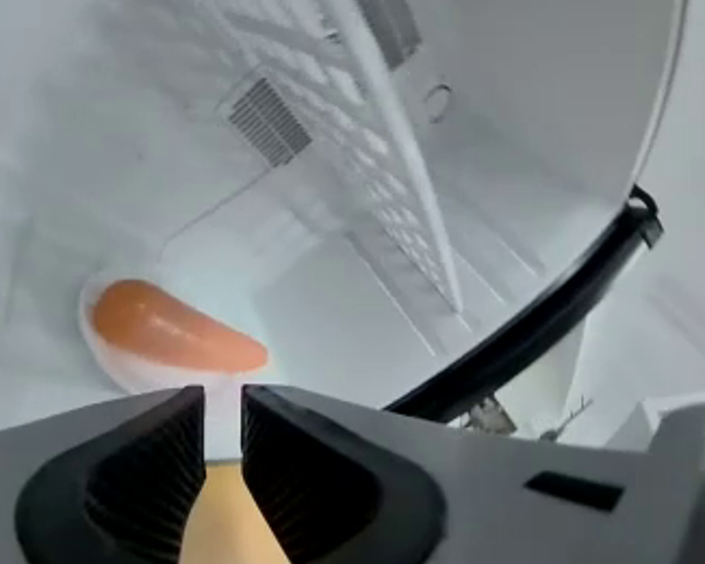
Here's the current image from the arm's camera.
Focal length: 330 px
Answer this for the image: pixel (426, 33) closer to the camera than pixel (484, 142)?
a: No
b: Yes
b
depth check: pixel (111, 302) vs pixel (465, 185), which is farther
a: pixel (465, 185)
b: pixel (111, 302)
a
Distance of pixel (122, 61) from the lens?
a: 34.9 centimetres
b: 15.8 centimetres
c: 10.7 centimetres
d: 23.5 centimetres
b
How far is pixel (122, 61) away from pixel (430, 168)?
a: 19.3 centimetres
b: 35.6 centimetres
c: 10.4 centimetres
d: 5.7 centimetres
b
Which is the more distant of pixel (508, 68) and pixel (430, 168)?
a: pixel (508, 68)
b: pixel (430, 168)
b
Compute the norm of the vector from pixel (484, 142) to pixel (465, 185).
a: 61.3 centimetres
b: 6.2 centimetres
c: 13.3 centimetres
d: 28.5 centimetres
b
